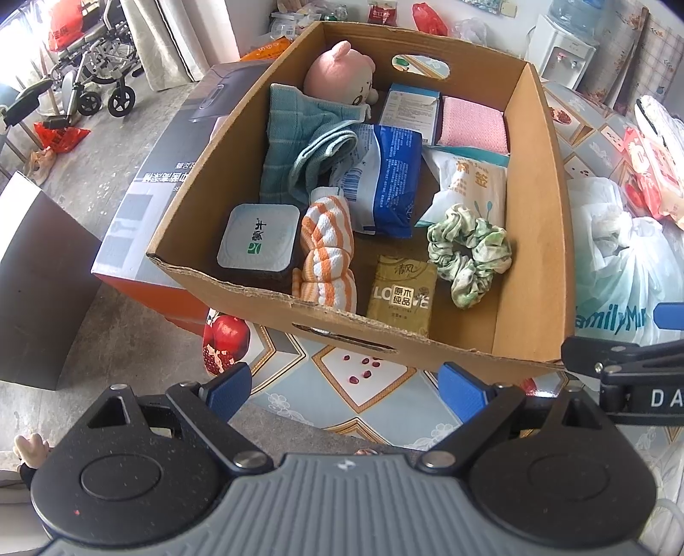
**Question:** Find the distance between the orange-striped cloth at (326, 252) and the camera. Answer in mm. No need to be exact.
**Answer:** 245 millimetres

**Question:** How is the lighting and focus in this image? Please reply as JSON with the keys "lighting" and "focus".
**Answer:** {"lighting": "bright", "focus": "mostly sharp"}

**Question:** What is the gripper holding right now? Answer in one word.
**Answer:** Nothing

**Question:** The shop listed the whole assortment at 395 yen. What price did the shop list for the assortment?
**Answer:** The listed price was 395 yen.

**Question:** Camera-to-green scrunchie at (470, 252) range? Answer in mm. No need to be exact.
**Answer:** 291 millimetres

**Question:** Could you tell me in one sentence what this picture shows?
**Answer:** A black gripper is positioned over a table with a patterned cloth, where an open cardboard box holds assorted household items such as towels, packets and a pink plush toy.

